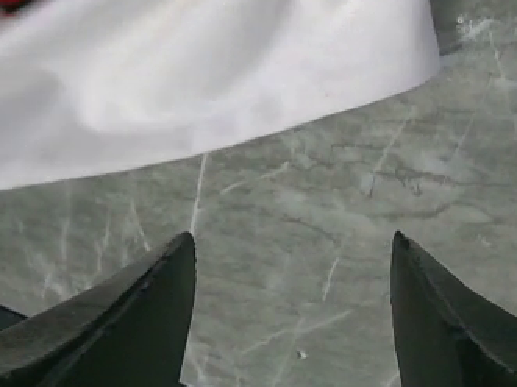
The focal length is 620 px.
The white t-shirt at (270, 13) sideways from the fingers: how far (centimeters)? Leave out the unit. Count right as positive.
Answer: -0.9
